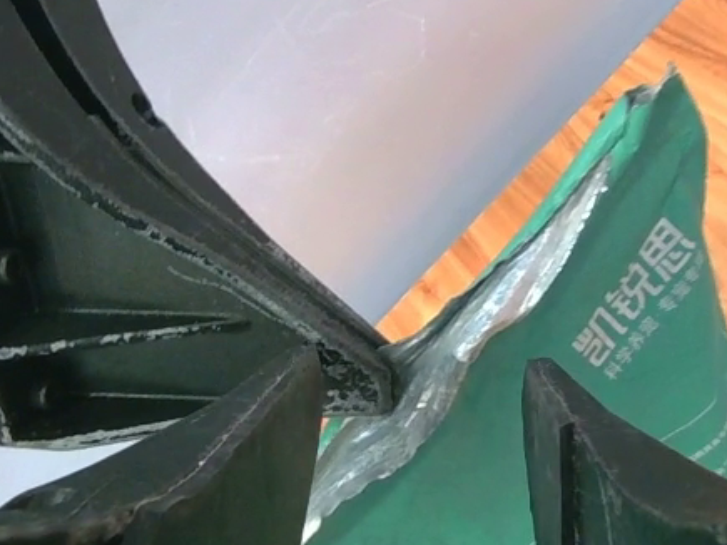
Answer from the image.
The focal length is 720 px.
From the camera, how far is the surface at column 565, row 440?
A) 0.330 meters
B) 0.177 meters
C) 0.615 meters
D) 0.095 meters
D)
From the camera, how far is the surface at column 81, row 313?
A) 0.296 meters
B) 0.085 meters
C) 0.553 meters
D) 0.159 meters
D)
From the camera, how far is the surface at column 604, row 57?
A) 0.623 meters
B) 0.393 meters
A)
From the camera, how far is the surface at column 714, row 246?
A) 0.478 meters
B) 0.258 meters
A)
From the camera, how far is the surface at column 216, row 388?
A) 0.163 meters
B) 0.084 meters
A)
